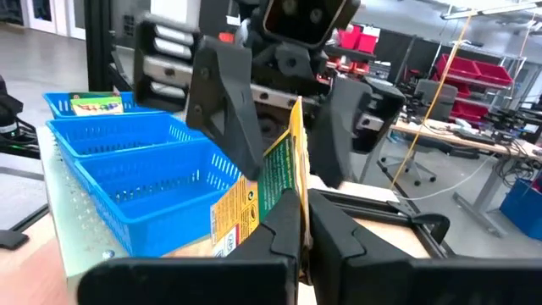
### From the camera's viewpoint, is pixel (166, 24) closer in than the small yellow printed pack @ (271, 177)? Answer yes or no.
no

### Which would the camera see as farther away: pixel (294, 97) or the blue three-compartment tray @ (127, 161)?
blue three-compartment tray @ (127, 161)

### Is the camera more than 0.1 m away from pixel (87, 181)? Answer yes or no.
yes

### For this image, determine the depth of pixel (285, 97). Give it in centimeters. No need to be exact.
19

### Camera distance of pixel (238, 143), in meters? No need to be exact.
0.13

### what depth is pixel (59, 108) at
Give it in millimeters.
378

